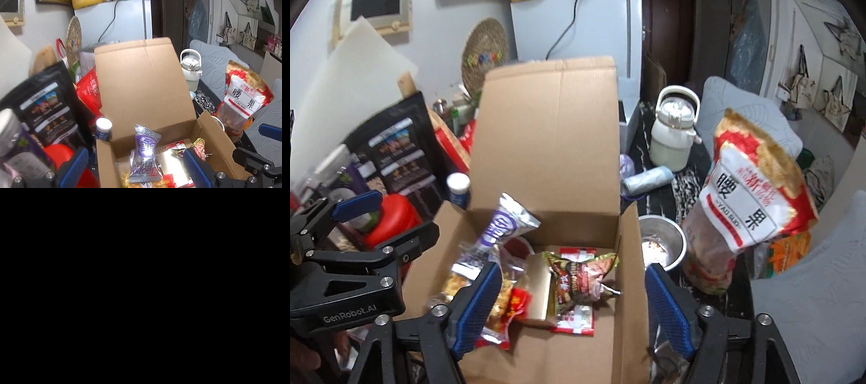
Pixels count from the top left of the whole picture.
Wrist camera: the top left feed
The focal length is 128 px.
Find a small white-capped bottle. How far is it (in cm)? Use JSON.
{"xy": [104, 131], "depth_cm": 25.6}
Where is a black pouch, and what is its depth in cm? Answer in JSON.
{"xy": [48, 105], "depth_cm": 20.1}
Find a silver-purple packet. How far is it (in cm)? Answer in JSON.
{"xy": [145, 149], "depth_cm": 24.3}
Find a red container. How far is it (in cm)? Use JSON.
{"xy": [60, 155], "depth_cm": 18.6}
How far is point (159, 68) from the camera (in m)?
0.318
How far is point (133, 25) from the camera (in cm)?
71.4
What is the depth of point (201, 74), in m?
0.497
